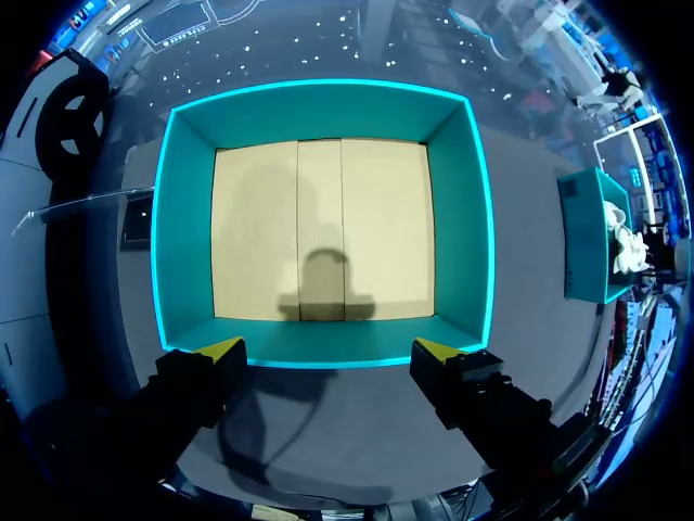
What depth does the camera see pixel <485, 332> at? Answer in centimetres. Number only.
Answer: 20.6
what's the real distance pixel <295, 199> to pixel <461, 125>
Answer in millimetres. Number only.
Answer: 254
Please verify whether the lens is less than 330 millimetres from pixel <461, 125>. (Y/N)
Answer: Y
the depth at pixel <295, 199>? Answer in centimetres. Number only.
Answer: 32.8
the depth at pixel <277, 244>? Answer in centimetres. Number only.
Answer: 32.9
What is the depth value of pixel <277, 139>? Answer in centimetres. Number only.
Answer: 31.4
